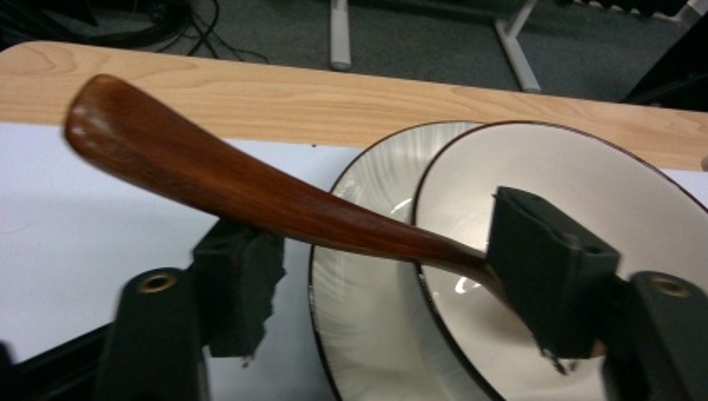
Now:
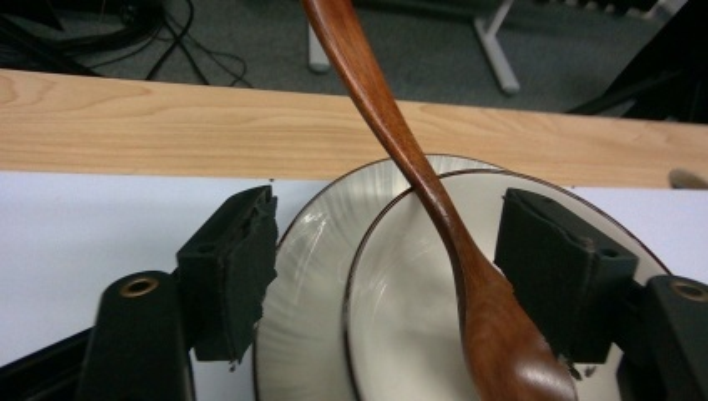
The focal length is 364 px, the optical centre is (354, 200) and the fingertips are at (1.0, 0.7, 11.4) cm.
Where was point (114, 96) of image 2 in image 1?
[163, 69]
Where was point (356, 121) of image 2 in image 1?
[389, 99]
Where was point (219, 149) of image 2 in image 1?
[261, 119]
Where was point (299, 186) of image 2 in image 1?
[339, 151]
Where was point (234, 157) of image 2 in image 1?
[275, 128]
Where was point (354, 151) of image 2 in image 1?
[388, 125]
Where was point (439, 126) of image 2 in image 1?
[470, 106]
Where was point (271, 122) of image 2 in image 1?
[309, 98]
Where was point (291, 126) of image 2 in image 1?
[328, 101]
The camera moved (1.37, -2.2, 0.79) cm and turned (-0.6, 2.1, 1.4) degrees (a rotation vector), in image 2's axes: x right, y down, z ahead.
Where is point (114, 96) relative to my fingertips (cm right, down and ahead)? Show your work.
In image 1: (163, 69)
Lens distortion: small
Without the rotation = (163, 69) rotated by (0.6, -2.1, -1.4) degrees = (142, 67)
Disparity in y = 67 - 96 = -29 px
Pixels from centre = 67 - 200 = -133 px
Depth = (focal length · move down - pixels from centre · move ahead) / disparity = (364 · (-2.2) - (-133) · 0.79) / (-29) = (-800.8 - (-105.07)) / (-29) = -695.73 / (-29) = 24.0 cm
Right of the camera ≈ -16.0 cm
Down from the camera ≈ -7.0 cm
Offset = (right, down, depth) - fingertips = (-16.0, -7.0, 24.0) - (1.0, 0.7, 11.4) = (-17.0, -7.7, 12.6) cm
Between the fingers? no
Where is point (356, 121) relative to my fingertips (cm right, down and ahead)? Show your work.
In image 1: (389, 99)
Lens distortion: small
Without the rotation = (389, 99) rotated by (0.6, -2.1, -1.4) degrees = (373, 95)
Disparity in y = 95 - 121 = -26 px
Pixels from centre = 95 - 200 = -105 px
Depth = (focal length · move down - pixels from centre · move ahead) / disparity = (364 · (-2.2) - (-105) · 0.79) / (-26) = (-800.8 - (-82.95)) / (-26) = -717.85 / (-26) = 27.6 cm
Right of the camera = (x - centre x) · depth / focal length = (356 - 354) · 27.6 / 364 = 0.2 cm
Down from the camera = (y - centre y) · depth / focal length = (121 - 200) · 27.6 / 364 = -6.0 cm
Offset = (right, down, depth) - fingertips = (0.2, -6.0, 27.6) - (1.0, 0.7, 11.4) = (-0.8, -6.7, 16.2) cm
Between the fingers? no
